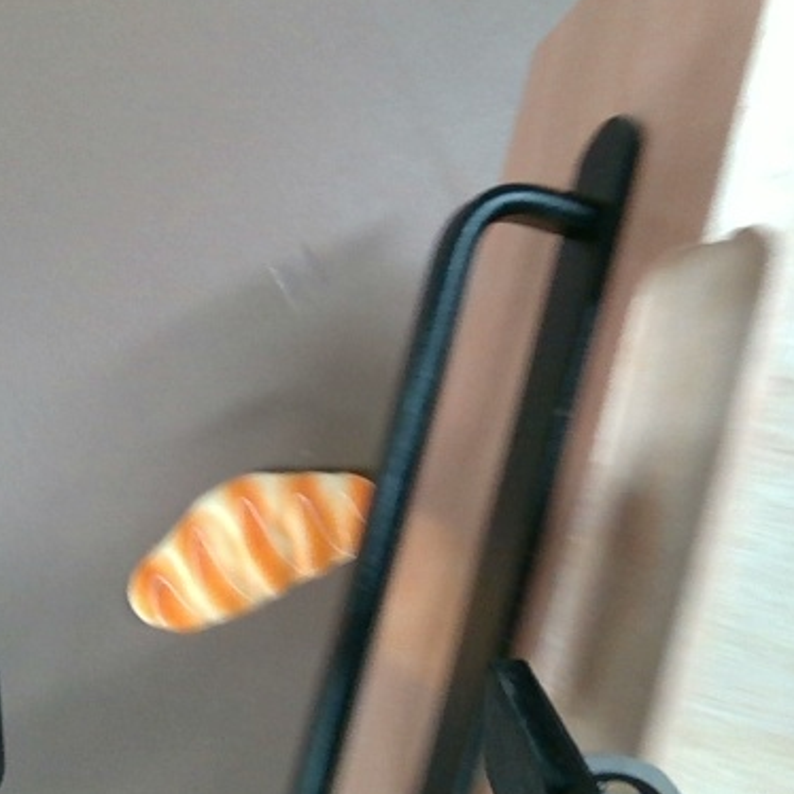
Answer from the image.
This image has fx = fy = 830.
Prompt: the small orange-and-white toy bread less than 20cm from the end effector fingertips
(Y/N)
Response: N

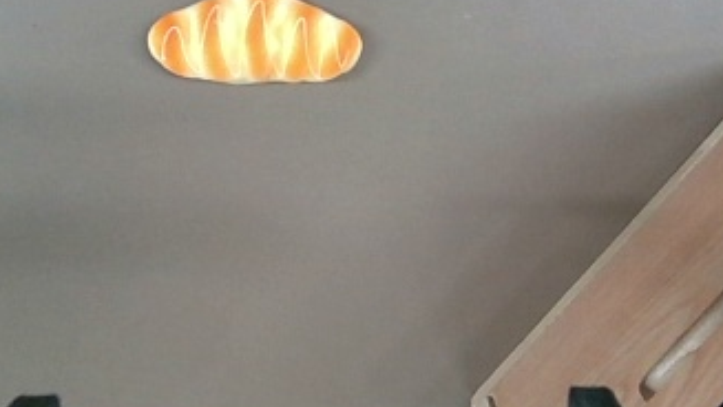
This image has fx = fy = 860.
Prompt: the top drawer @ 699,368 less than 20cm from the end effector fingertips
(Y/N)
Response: N

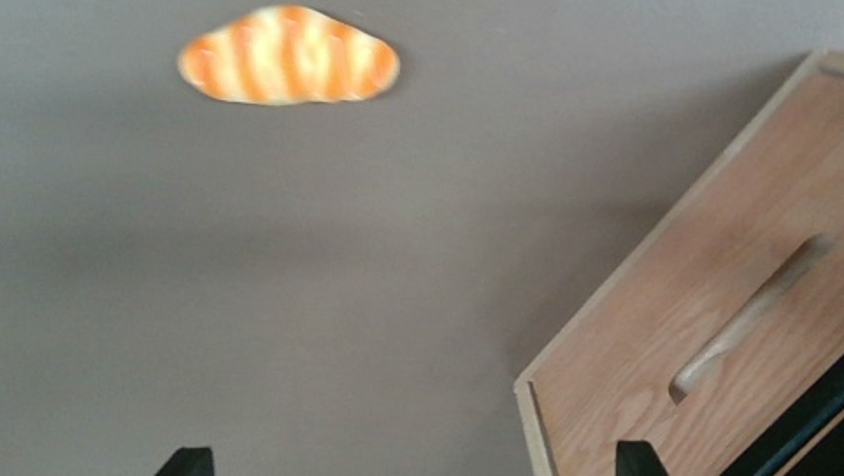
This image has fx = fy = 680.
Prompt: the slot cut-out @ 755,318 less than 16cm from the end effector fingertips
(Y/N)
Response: N

